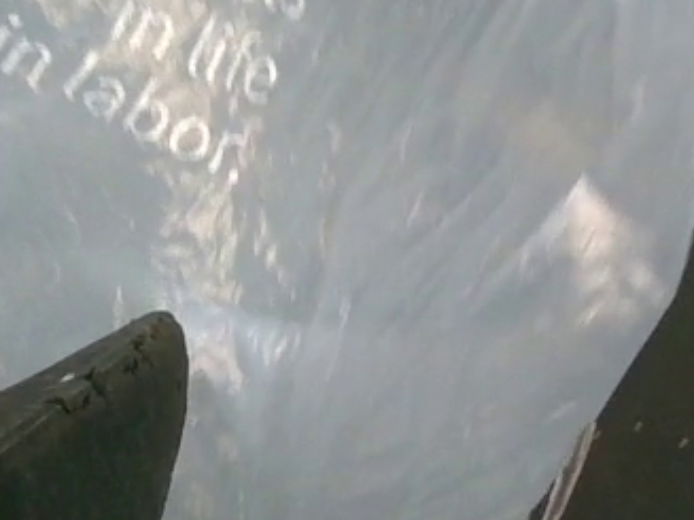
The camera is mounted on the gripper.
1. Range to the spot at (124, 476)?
roughly 126 mm
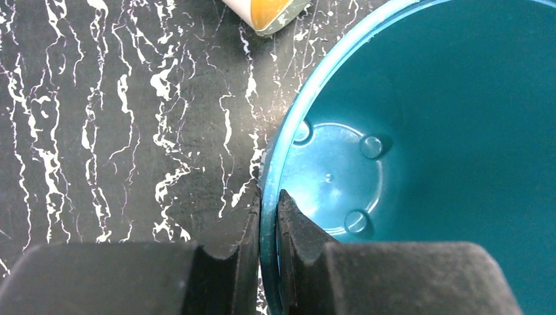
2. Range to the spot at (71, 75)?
roughly 386 mm
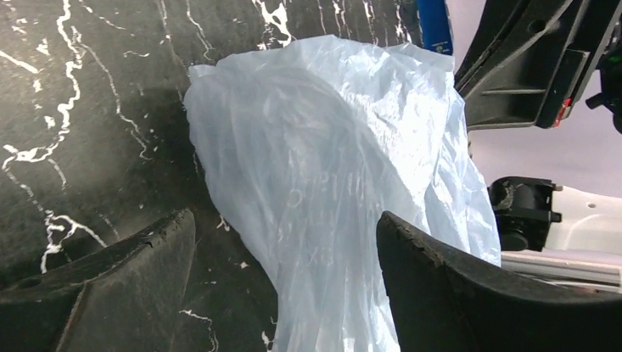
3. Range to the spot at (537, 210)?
roughly 441 mm
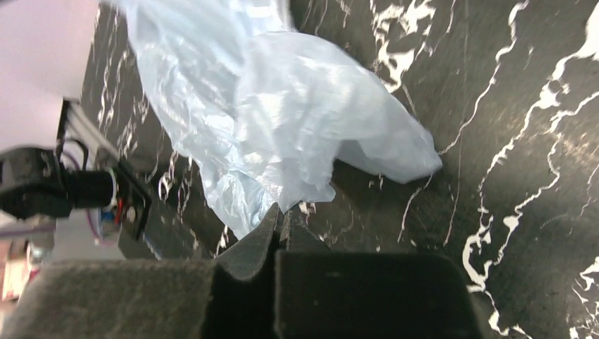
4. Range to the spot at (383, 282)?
roughly 32 mm
